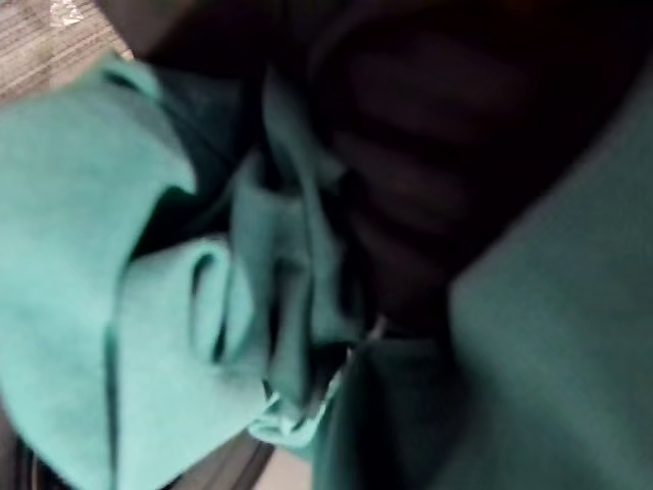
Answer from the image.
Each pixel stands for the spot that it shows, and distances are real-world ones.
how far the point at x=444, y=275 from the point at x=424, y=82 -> 4.0 centimeters
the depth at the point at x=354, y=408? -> 6.6 centimeters
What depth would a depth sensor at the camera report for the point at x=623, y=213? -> 3.8 centimeters
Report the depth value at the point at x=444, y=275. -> 6.9 centimeters
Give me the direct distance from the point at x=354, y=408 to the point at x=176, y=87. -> 7.9 centimeters
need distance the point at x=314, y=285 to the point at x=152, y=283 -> 3.3 centimeters
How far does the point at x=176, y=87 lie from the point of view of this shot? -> 6.6 centimeters
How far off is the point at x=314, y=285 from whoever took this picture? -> 7.3 centimeters
